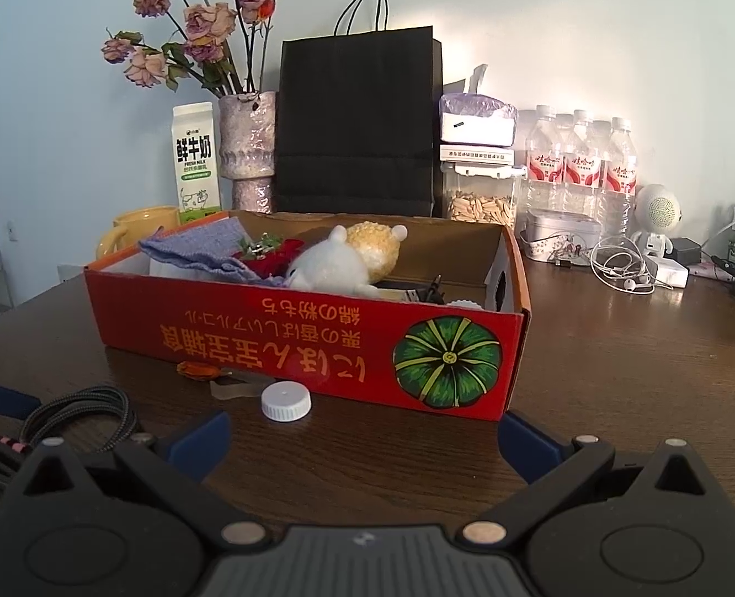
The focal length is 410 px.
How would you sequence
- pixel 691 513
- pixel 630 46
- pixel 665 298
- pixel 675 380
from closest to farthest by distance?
pixel 691 513 < pixel 675 380 < pixel 665 298 < pixel 630 46

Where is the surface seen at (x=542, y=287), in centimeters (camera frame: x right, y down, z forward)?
(19.8, -1.4, 43.7)

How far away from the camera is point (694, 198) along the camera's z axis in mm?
530

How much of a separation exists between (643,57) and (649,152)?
0.167 meters

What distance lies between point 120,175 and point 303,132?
607mm

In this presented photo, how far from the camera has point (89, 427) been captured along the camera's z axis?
209 mm

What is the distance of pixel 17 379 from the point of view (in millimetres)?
249

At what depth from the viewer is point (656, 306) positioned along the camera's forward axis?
0.389 m

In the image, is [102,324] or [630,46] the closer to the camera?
[102,324]

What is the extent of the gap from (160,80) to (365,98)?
1.153 feet

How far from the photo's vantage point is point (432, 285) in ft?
0.986

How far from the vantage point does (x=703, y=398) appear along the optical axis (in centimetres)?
22.9

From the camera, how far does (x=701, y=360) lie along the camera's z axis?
279 millimetres

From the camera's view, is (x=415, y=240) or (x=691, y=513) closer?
(x=691, y=513)

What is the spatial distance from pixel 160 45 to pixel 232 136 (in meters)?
0.411

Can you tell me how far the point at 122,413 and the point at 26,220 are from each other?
1.460 metres

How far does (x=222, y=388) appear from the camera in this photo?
0.246m

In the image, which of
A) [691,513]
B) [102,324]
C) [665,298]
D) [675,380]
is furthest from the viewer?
[665,298]

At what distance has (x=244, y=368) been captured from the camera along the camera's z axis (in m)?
0.260

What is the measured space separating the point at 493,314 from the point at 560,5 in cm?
62.6

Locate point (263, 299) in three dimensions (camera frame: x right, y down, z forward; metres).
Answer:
(-0.060, 0.000, 0.233)

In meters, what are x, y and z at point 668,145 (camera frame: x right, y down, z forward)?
(0.504, -0.264, 0.518)

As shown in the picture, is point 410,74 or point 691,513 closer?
point 691,513
